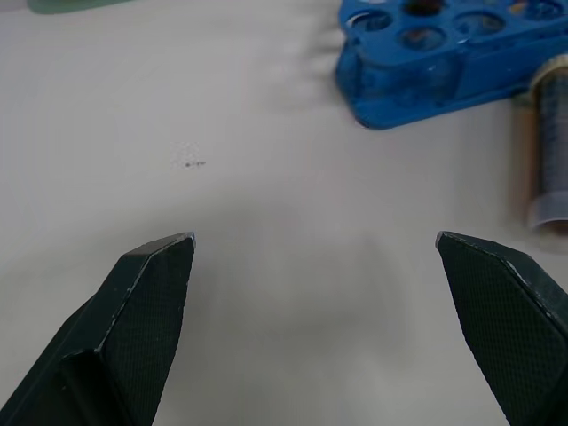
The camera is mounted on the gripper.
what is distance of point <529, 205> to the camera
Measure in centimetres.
About 17.1 cm from the camera.
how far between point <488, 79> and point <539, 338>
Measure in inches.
approx 7.8 in
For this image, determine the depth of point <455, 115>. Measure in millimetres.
224 mm or so.
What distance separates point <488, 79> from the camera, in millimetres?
The camera is 214 mm from point <488, 79>.
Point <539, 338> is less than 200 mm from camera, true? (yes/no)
yes
